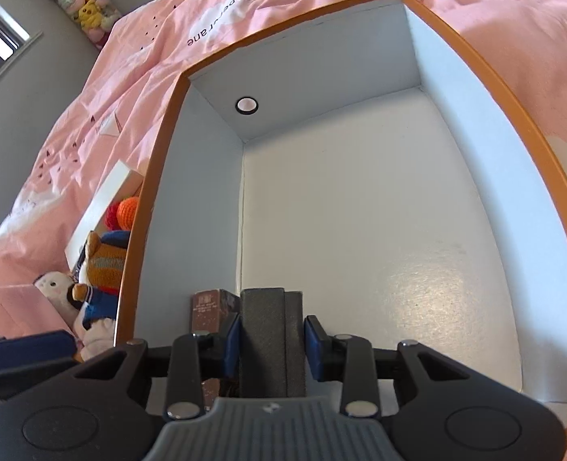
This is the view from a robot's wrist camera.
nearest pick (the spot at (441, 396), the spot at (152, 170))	the spot at (441, 396)
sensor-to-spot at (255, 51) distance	9in
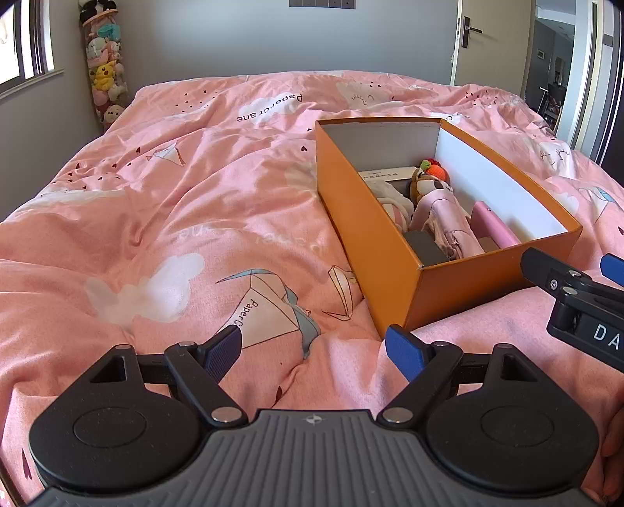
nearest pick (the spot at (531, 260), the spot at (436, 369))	the spot at (436, 369)
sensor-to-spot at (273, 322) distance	9in
